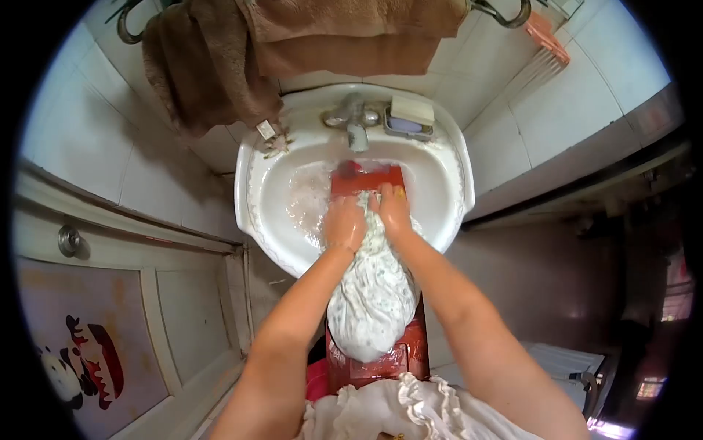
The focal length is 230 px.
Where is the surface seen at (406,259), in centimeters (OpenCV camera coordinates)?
(9.9, 7.0, 39.4)

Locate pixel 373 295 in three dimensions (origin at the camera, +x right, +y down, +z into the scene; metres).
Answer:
(0.037, 0.129, 0.372)

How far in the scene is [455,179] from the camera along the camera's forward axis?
517 mm

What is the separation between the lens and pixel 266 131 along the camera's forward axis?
426 mm

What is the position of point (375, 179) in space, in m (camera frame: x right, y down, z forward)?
(0.062, -0.105, 0.581)

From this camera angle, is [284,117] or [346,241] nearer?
[346,241]

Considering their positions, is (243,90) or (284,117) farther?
(284,117)

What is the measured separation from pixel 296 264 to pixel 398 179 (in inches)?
13.26

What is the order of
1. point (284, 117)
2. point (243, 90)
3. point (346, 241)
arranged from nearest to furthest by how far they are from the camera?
point (243, 90) < point (346, 241) < point (284, 117)

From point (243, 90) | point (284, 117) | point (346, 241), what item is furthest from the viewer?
point (284, 117)

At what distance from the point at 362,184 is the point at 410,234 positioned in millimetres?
213

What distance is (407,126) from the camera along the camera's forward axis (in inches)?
19.99

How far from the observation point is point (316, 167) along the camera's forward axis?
1.916ft

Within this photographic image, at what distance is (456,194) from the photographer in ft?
1.679

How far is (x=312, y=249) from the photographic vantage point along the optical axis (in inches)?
20.35

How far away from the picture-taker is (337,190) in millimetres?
557

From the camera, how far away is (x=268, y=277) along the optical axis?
3.941ft

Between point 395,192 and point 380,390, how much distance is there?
37.6cm

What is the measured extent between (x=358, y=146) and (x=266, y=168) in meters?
0.221

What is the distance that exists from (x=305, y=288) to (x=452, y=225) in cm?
36.9

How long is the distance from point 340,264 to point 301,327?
0.140 m

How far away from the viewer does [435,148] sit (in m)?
0.539
